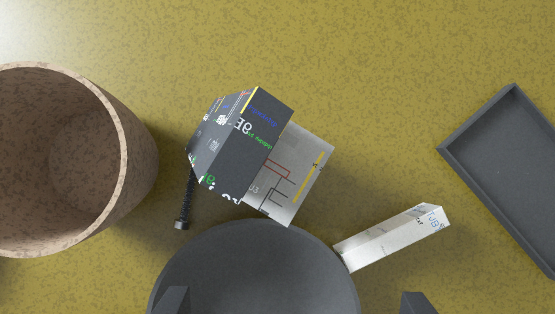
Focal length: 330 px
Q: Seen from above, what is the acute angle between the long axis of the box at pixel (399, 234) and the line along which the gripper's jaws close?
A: about 26°
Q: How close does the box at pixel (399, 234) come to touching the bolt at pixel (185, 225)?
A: about 3.9 in
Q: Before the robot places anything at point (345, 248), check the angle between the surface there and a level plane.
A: about 90°
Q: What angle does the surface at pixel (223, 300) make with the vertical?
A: about 90°
